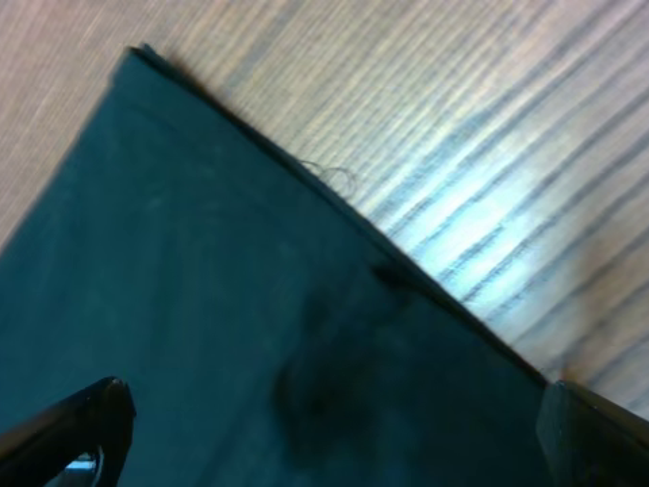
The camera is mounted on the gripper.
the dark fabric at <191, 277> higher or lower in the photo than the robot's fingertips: higher
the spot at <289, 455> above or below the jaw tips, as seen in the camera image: below
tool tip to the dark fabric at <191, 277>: 4.2 inches
